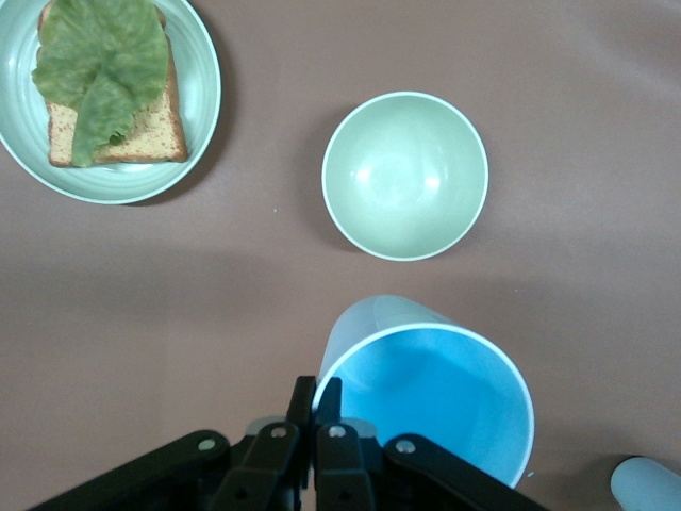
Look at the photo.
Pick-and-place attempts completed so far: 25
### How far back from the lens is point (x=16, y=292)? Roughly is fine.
The depth of point (x=16, y=292) is 390 millimeters.

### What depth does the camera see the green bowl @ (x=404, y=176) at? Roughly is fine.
Seen from the camera, the green bowl @ (x=404, y=176) lies at a depth of 377 millimeters.

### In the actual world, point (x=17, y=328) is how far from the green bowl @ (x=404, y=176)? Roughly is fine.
Between point (x=17, y=328) and the green bowl @ (x=404, y=176), the distance is 398 millimeters.

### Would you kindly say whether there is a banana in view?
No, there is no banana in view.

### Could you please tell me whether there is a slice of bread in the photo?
Yes, there is a slice of bread in the photo.

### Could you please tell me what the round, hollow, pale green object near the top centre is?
A bowl

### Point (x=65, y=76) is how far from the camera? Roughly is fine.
The estimated depth of point (x=65, y=76) from the camera is 335 millimeters.

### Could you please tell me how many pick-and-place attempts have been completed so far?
So far, 25 pick-and-place attempts have been completed.

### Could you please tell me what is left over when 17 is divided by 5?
A remainder of 2

